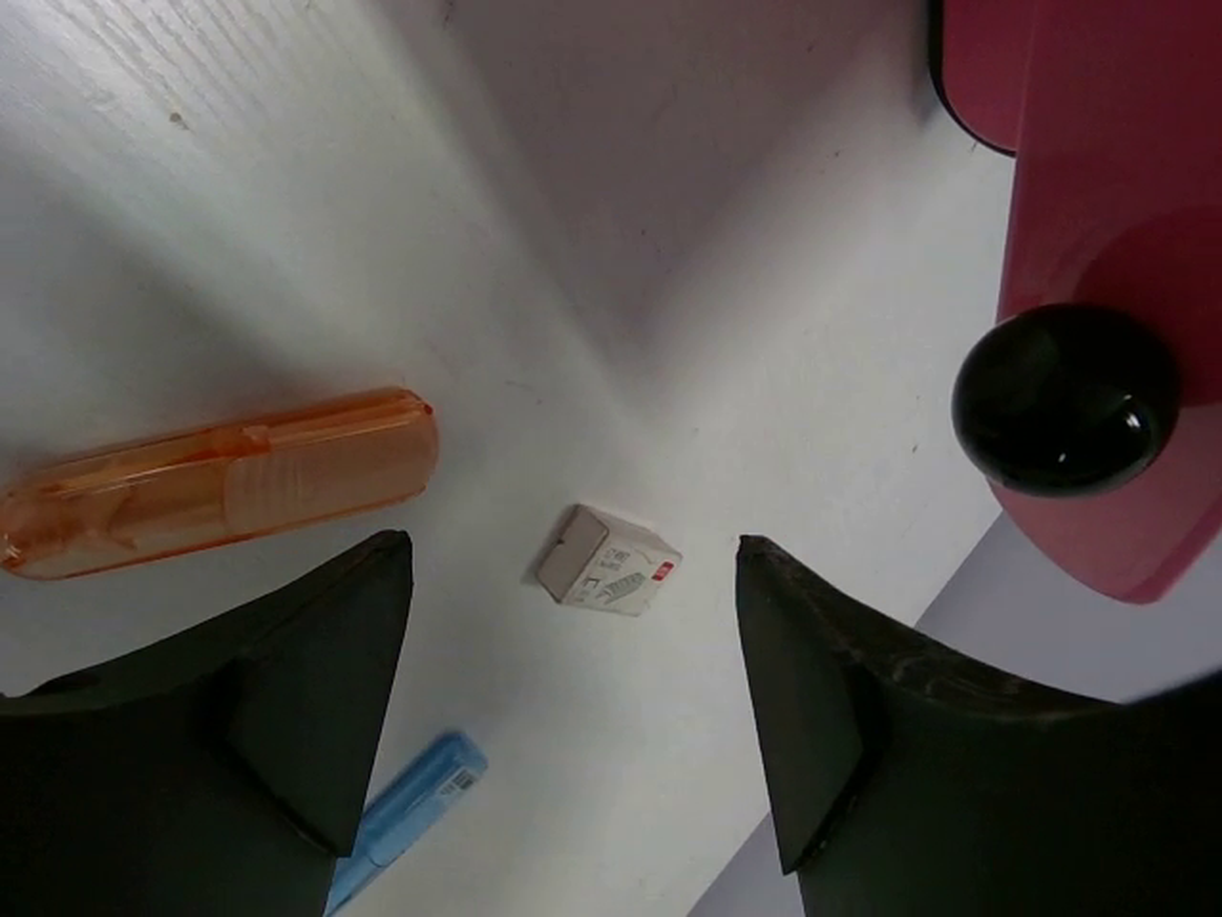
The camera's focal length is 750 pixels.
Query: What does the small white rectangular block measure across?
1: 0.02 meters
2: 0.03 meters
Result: 2
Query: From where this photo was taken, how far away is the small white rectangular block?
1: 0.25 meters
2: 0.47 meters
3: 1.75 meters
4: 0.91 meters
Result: 1
